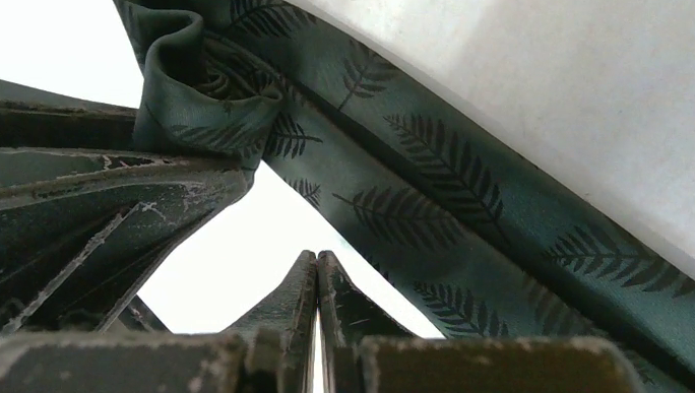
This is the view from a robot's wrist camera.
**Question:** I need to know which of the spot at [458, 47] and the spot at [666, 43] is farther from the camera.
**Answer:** The spot at [458, 47] is farther.

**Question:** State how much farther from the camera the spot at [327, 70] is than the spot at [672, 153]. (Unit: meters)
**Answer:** Roughly 0.033m farther from the camera.

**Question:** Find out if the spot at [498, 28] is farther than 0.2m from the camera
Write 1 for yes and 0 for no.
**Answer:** 0

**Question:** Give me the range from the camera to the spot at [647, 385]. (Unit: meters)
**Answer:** I'd say 0.101m.

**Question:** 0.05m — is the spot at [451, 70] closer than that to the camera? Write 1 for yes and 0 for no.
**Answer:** 0

